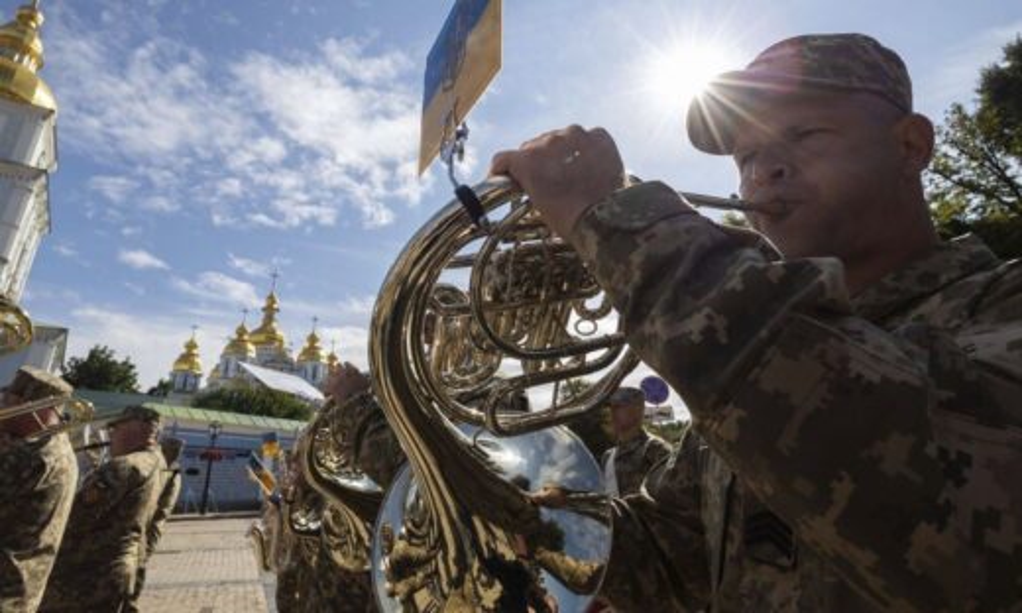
Report the depth value at the camouflage cap at <794, 77>.
[A] 0.866 metres
[B] 0.423 metres
[A]
Report the depth value at the spot at pixel <771, 388>.
[A] 0.655 metres
[B] 0.381 metres
[A]
Report the depth value at the spot at pixel <639, 319>.
[A] 1.103 metres
[B] 0.690 metres
[B]
Report the depth value at the spot at pixel <614, 226>.
[A] 0.068 metres
[B] 0.714 metres
[C] 0.326 metres
[D] 0.149 metres
[B]
Report the depth value at the spot at pixel <409, 423>.
[A] 0.658 metres
[B] 0.923 metres
[C] 1.296 metres
[D] 1.818 metres
[B]
I want to know how far the spot at pixel <409, 423> is from the camouflage cap at <794, 77>.
[A] 0.894 metres
[B] 0.582 metres
[B]
